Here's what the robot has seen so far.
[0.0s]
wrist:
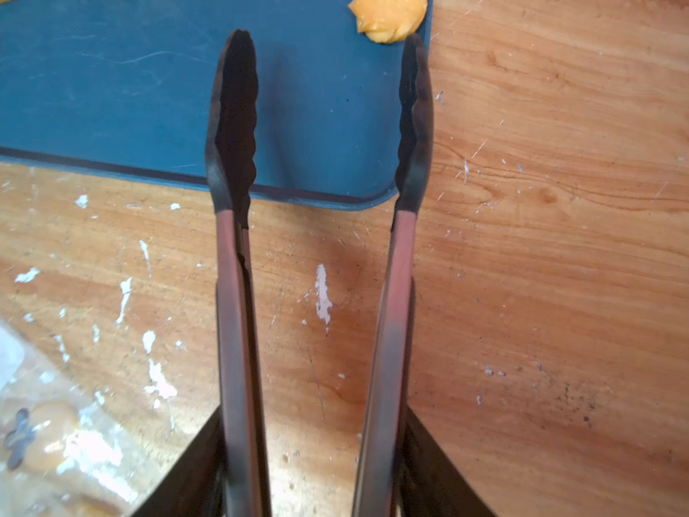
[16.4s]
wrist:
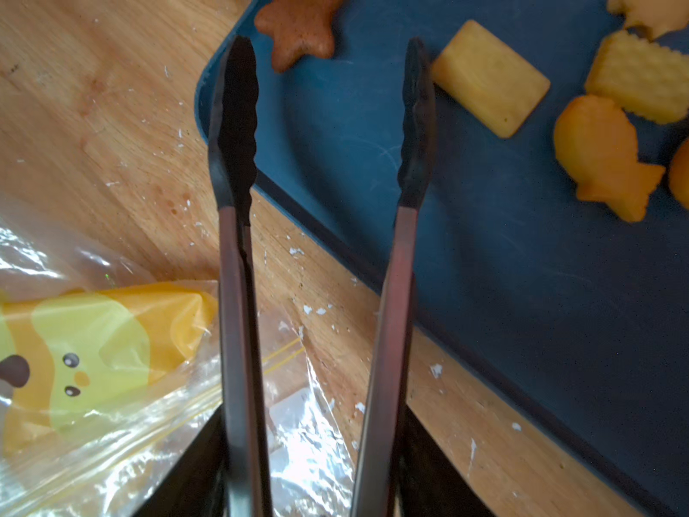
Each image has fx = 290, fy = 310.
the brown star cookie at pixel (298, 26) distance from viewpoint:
15.9 centimeters
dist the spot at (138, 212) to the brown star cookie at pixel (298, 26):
14.1 centimeters
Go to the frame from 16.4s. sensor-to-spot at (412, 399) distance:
17.2 centimeters
